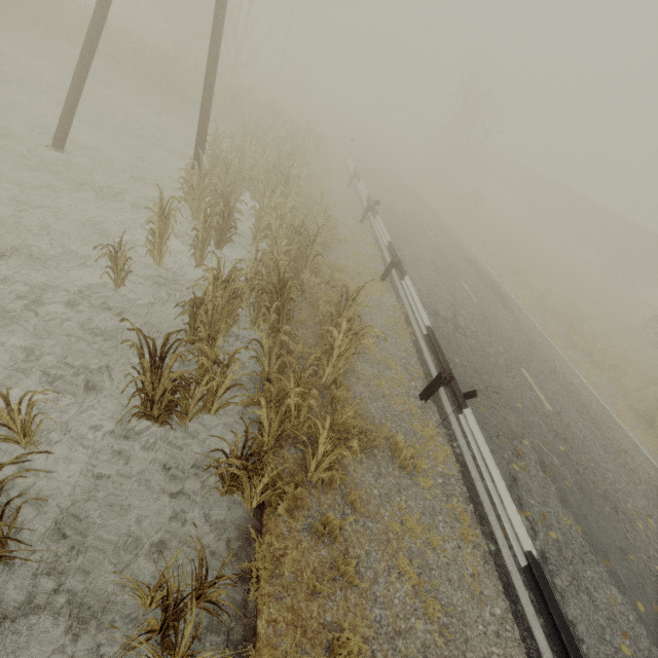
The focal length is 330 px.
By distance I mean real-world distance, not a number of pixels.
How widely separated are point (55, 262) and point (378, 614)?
26.7 feet

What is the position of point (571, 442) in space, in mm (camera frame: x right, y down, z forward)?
(6008, 2819, 8164)

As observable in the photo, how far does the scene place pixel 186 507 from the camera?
4.37 m

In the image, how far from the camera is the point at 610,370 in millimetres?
14516

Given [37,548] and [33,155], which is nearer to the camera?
[37,548]

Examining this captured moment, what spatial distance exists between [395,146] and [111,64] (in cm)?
3446

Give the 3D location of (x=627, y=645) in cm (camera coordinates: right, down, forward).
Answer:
(440, 465, 484)

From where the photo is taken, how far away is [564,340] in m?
14.7

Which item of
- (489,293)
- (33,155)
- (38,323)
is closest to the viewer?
(38,323)

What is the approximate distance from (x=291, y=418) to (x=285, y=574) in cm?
189

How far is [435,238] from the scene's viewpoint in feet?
57.2

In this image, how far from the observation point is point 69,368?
5.11 metres

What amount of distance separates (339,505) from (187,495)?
2.15 m

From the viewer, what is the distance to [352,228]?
13.8 meters

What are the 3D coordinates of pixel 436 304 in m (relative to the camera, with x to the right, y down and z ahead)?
(3.65, -0.82, 11.16)

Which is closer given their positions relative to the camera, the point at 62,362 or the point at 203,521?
the point at 203,521

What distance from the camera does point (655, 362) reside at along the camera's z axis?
17250mm

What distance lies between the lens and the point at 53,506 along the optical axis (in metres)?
3.86

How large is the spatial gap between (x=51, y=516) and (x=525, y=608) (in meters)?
6.36

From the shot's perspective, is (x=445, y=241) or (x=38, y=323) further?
(x=445, y=241)

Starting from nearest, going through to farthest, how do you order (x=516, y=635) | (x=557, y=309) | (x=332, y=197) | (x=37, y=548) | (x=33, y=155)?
(x=37, y=548) < (x=516, y=635) < (x=33, y=155) < (x=332, y=197) < (x=557, y=309)
